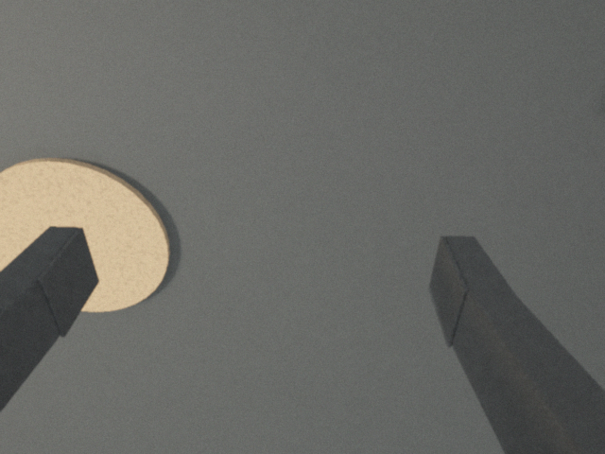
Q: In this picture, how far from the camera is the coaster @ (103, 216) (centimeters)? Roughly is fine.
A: 22 cm.
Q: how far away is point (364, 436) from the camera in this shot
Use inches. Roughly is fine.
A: 13 in.
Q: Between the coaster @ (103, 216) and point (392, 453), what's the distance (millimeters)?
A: 289 mm.
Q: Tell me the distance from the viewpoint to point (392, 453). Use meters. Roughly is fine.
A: 0.35 m.
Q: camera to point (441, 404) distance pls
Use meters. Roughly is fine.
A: 0.32 m.
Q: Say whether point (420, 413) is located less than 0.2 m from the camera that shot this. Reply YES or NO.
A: NO.
